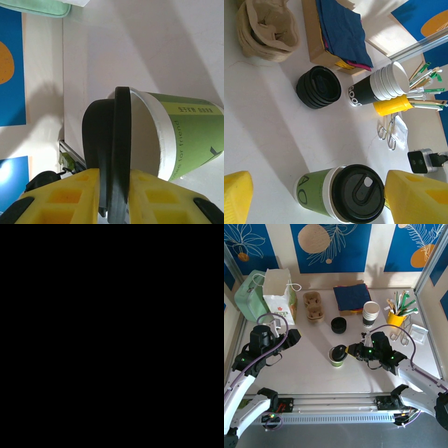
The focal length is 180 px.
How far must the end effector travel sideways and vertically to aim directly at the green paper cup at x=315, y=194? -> That's 0.3 centimeters left and 17.8 centimeters down.
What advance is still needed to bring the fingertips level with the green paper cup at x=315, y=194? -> The green paper cup at x=315, y=194: 14.0 centimeters.
